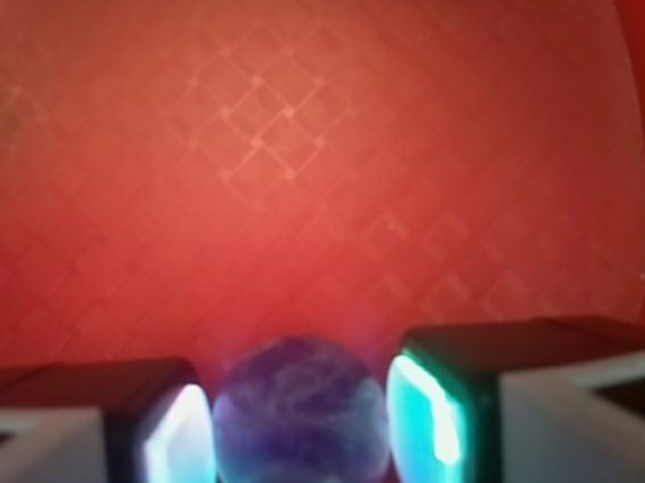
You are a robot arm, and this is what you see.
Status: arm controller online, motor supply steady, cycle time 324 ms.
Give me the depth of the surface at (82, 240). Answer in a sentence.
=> Along the camera's viewing axis, the surface at (82, 240) is 2.7 inches out.
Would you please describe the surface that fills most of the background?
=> A red surface with a woven-looking diamond pattern.
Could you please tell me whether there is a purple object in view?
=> Yes, there is.
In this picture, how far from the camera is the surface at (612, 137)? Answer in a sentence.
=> The surface at (612, 137) sits 3.1 inches from the camera.
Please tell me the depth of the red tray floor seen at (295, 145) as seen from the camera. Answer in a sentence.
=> From the viewpoint of this photo, the red tray floor seen at (295, 145) is 3.0 inches away.
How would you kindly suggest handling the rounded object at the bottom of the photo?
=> Grip it gently from both sides.
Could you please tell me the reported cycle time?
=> 324 ms
